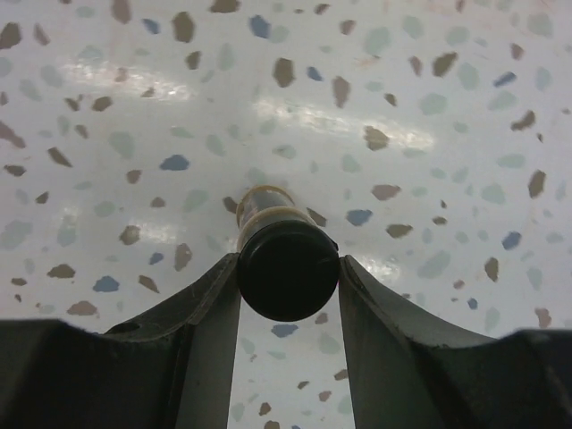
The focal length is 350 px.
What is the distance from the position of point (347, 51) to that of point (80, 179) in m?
0.202

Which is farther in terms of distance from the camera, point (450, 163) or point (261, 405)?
point (261, 405)

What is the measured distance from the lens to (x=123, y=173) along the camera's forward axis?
0.241 metres

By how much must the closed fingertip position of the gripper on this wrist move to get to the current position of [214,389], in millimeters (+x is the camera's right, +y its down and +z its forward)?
(-20, 29, -53)

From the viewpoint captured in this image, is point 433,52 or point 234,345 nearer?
point 234,345

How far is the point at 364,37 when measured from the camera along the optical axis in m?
0.235

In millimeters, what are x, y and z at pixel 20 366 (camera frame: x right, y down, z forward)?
(-27, 15, 34)

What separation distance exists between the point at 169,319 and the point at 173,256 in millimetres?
184

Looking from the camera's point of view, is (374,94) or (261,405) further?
(261,405)

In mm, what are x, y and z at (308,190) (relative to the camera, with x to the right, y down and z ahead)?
(11, -21, 251)

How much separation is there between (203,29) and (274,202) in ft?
0.425

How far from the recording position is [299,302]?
5.26 inches

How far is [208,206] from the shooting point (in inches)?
9.79

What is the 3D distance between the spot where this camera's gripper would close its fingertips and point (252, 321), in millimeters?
133

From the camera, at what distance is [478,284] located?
271 millimetres

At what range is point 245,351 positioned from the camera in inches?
10.61

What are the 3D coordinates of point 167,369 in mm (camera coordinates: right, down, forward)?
(-23, 27, 63)

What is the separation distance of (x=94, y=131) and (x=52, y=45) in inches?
2.31

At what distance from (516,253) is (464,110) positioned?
117 mm

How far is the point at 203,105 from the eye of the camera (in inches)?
9.32

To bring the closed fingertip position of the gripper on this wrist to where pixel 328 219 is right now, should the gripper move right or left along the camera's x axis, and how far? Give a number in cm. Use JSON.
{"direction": "right", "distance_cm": 2.7}

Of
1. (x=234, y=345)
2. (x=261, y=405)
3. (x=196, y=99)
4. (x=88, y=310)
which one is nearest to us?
(x=234, y=345)

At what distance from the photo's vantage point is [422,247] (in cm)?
26.3

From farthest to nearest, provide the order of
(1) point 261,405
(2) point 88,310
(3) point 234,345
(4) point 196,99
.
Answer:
(1) point 261,405
(2) point 88,310
(4) point 196,99
(3) point 234,345

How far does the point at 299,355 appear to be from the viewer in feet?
0.895

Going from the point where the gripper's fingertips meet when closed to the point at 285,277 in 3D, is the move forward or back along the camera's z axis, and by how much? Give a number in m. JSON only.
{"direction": "back", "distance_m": 0.018}

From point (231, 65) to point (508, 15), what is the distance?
0.631 feet
